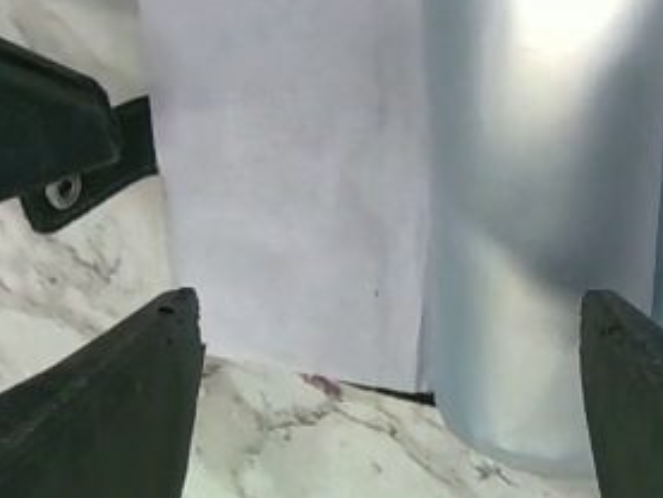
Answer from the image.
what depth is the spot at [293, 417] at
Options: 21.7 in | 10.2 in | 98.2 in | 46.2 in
10.2 in

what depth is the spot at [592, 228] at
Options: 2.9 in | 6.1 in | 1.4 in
6.1 in

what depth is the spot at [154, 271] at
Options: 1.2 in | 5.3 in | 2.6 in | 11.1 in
11.1 in

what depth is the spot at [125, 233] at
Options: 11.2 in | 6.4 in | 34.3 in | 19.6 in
11.2 in

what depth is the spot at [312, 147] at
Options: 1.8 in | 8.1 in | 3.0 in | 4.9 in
8.1 in

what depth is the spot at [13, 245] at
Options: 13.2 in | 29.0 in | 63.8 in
13.2 in

